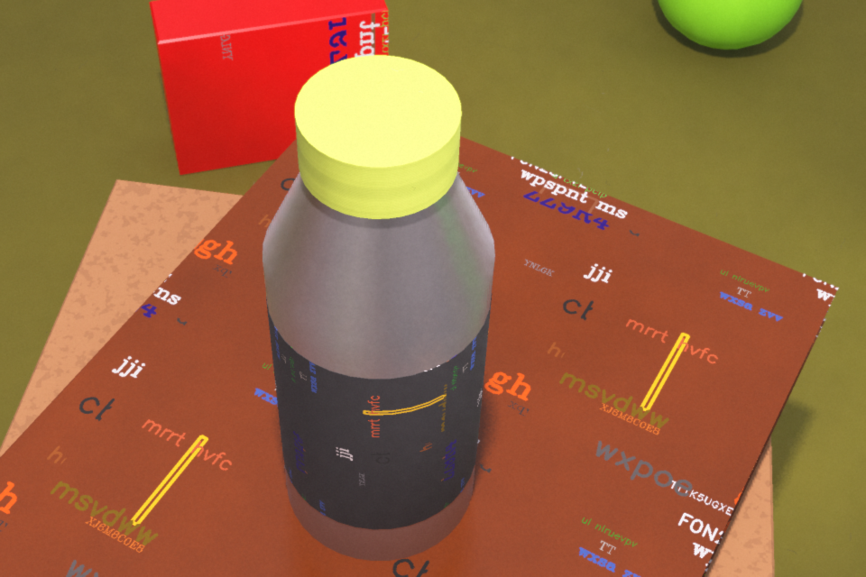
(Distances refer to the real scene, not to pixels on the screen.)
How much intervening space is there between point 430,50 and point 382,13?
0.10 meters

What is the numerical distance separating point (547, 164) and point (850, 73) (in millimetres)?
157

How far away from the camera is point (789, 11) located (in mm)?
584

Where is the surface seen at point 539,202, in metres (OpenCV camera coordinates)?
(0.032, -0.026, 0.395)

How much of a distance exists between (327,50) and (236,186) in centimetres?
7.1

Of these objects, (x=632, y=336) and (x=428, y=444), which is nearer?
(x=428, y=444)

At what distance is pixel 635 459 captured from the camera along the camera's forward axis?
337 mm

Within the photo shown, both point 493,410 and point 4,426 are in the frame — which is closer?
point 493,410

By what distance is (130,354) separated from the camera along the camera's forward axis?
0.35 meters

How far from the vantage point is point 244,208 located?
39.0cm

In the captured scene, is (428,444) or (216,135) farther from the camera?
(216,135)

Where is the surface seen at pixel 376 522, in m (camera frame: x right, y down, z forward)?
(-0.013, 0.054, 0.302)

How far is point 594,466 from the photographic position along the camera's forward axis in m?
0.34

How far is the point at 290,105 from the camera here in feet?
1.76

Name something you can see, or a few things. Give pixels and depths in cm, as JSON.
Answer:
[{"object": "bottle", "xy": [379, 311], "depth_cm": 24.8}]

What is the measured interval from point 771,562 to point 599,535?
0.05 metres

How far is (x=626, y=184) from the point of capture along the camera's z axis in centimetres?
55.4

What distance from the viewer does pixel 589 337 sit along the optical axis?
36.2 cm
